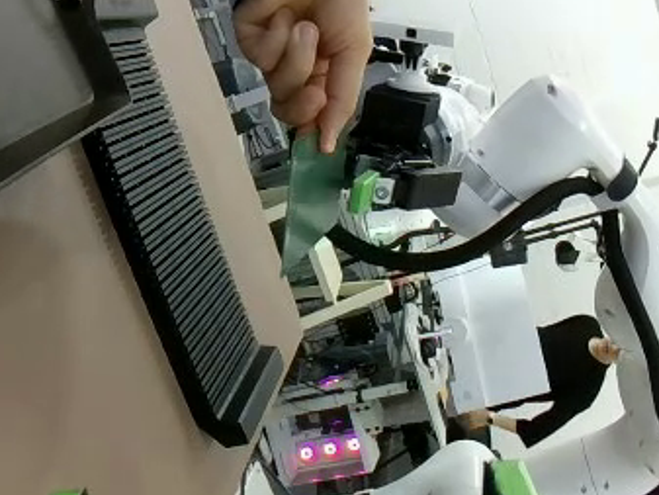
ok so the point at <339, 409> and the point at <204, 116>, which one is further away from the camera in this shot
the point at <339, 409>
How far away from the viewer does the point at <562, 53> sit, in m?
4.09 m
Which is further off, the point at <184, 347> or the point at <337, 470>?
the point at <337, 470>
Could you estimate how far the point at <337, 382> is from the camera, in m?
2.97 m
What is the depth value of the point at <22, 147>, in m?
0.49 m
